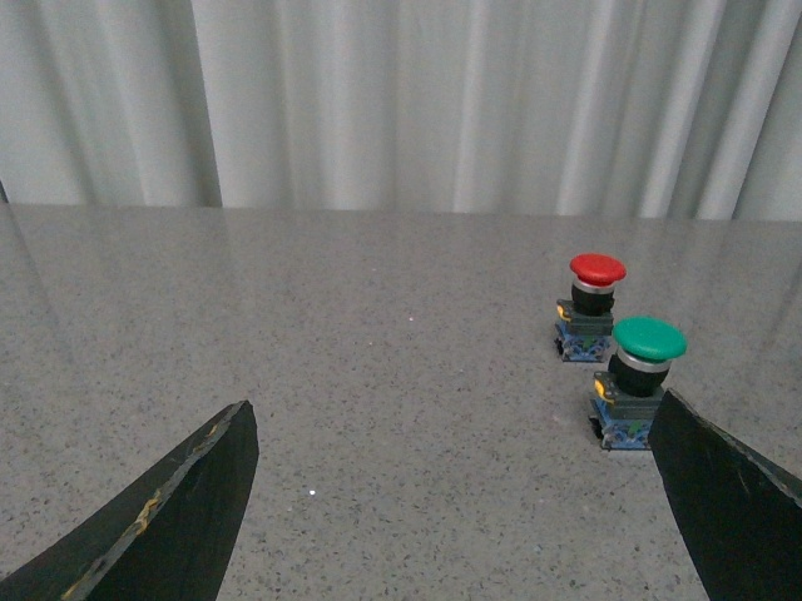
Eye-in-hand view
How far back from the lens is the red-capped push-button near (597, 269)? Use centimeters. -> 34.6 cm.
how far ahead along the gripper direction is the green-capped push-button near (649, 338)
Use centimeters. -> 14.8 cm.
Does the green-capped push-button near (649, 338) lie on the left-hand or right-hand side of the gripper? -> Right.
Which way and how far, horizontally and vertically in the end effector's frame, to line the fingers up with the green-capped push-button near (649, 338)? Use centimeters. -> 12.6 cm right, 8.3 cm down.
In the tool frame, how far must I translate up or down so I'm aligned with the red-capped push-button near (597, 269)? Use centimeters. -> 8.3 cm down.
